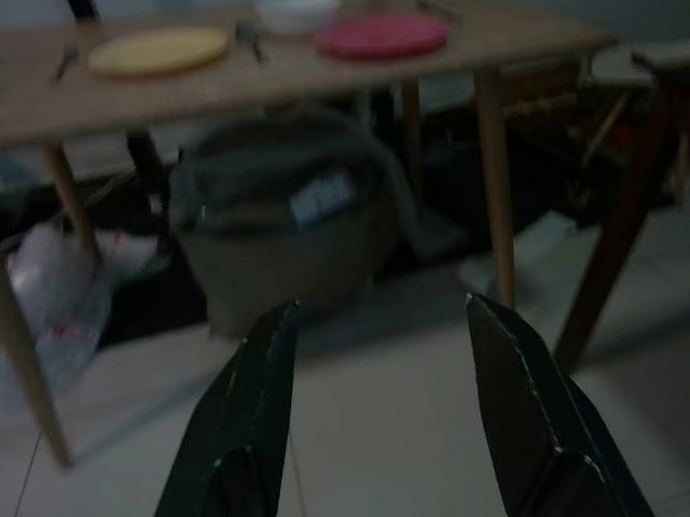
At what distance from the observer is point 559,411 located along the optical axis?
7.1cm

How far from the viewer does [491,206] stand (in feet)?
2.718

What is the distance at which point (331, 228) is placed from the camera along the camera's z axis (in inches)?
33.13

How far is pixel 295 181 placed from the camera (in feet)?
2.754

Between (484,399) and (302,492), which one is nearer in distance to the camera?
(484,399)

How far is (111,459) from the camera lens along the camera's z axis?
84.7cm

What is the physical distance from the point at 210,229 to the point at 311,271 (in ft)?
0.687

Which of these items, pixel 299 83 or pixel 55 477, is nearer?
pixel 299 83

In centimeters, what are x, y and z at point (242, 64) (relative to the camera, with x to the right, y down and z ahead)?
(-14.6, -26.9, 60.7)

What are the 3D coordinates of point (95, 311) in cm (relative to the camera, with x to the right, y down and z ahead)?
(-62.0, 13.3, 107.8)

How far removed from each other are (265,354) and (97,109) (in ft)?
1.856

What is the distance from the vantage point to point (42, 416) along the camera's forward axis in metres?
0.773

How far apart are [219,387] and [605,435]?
0.215ft

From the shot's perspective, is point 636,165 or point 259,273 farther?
point 259,273

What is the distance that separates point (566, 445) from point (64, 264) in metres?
1.182

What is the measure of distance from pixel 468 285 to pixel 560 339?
29.2 cm

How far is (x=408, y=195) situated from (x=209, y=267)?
50.7 cm

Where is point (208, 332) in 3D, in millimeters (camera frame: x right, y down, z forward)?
(-340, 183, 1078)

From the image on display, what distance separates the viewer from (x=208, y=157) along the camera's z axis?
3.100 feet

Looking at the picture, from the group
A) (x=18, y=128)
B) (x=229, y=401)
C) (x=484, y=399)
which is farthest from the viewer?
(x=18, y=128)

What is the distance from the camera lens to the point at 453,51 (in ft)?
1.912

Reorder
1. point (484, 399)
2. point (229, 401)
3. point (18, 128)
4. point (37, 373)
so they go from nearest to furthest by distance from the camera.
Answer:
point (229, 401) → point (484, 399) → point (18, 128) → point (37, 373)

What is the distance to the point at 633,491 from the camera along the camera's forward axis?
61 mm
